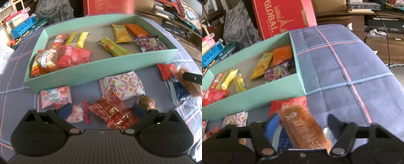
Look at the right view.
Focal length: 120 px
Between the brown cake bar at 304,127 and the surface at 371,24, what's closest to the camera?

The brown cake bar at 304,127, it seems.

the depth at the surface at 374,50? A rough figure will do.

That's 69 cm.

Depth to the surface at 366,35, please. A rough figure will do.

That's 67 cm.

